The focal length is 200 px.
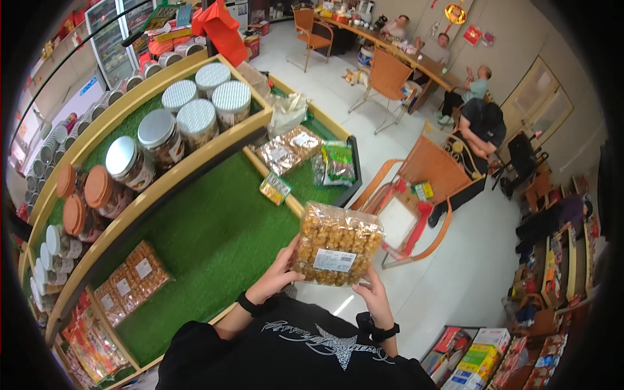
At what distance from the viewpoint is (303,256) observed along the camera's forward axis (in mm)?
403

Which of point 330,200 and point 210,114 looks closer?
point 210,114

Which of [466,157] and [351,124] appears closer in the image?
[466,157]

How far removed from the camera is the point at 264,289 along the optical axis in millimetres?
336

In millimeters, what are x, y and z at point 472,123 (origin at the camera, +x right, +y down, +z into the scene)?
(1551, -647, 1353)

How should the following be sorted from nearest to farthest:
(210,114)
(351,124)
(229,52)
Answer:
(210,114) → (229,52) → (351,124)

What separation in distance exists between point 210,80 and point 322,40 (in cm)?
241.9

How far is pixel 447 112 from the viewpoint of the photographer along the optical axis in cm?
223.6

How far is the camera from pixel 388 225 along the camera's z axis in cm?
114.5

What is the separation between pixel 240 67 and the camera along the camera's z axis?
3.505 ft

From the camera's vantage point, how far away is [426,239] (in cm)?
171.1

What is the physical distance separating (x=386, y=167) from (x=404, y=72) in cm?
100.9

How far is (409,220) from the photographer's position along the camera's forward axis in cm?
117.0

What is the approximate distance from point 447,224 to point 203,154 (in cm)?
121.8

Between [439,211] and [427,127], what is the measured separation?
107.2 centimetres

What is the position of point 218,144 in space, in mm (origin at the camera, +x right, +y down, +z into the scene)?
(-222, -112, 437)

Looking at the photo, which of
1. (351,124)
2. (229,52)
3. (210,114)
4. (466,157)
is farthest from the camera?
(351,124)

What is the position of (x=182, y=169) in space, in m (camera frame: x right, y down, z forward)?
(-0.298, -0.050, 0.393)

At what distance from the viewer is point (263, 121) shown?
0.50 metres

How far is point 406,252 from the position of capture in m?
0.99

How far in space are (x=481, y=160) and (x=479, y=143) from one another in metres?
0.20

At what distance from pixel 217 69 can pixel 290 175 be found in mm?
645
